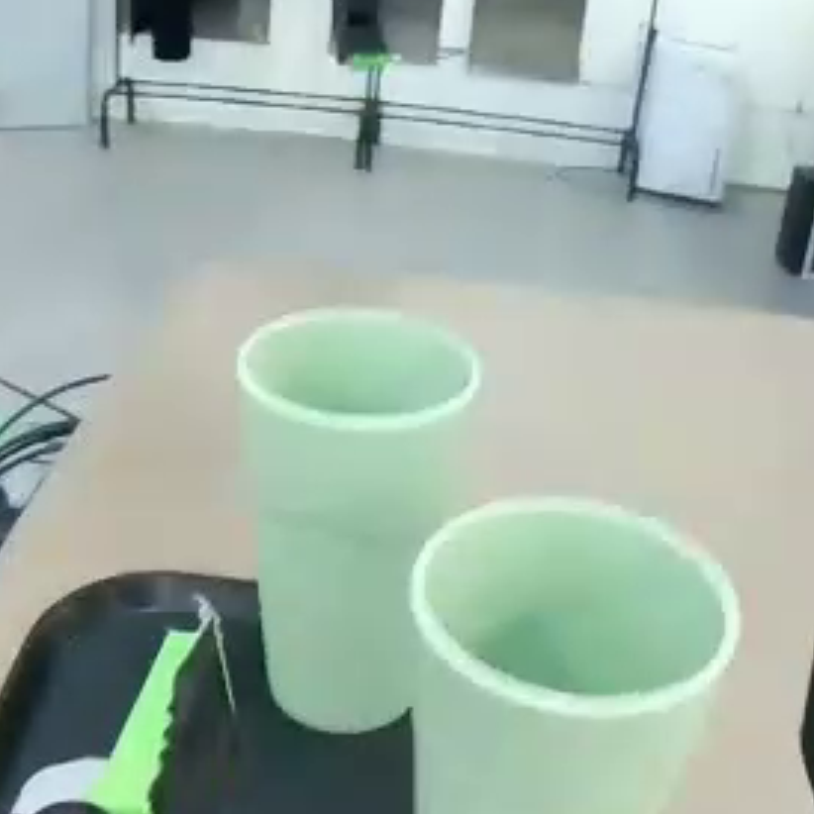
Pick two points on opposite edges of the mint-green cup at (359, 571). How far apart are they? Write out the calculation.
Physical size ≈ 17.1 cm
Endpoints: (359, 310), (359, 729)
Apparent size = 729 - 310 = 419 px
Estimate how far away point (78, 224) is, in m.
3.07
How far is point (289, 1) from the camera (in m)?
3.78
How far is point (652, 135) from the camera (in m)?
3.97
